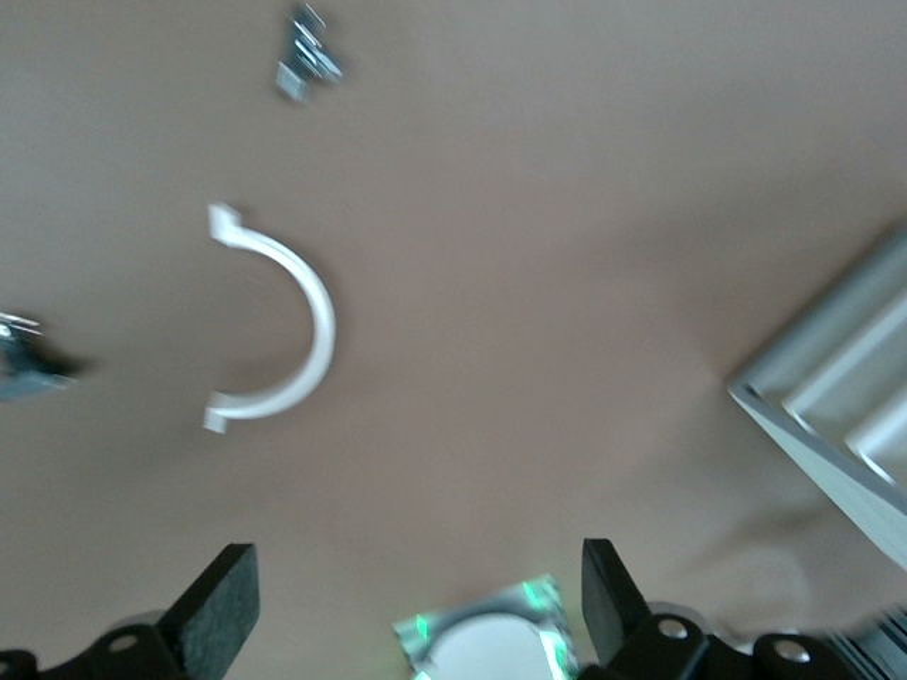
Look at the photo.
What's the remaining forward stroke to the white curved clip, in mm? approximately 323 millimetres
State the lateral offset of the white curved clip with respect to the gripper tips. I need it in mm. left by 169 millimetres
